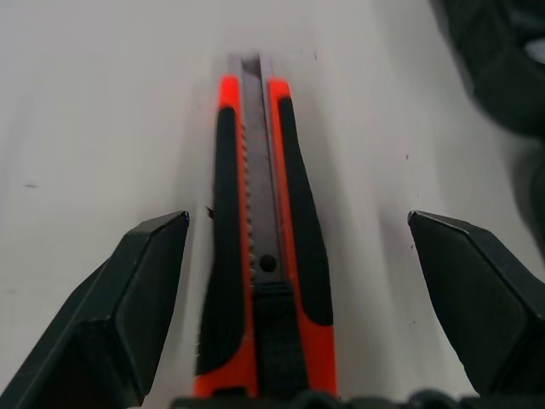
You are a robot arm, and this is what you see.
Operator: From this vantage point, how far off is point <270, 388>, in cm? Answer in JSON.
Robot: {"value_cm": 7.7}
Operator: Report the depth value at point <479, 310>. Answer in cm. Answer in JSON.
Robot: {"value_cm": 7.0}
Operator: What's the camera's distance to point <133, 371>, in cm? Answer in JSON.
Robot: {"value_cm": 6.4}
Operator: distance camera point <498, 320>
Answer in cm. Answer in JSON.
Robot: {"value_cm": 6.4}
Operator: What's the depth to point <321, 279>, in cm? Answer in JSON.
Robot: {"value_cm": 9.2}
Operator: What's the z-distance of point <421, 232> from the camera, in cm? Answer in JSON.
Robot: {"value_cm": 9.7}
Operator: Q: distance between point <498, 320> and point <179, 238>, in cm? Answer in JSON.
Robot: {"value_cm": 8.0}
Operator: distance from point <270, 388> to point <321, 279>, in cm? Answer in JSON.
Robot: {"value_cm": 3.0}
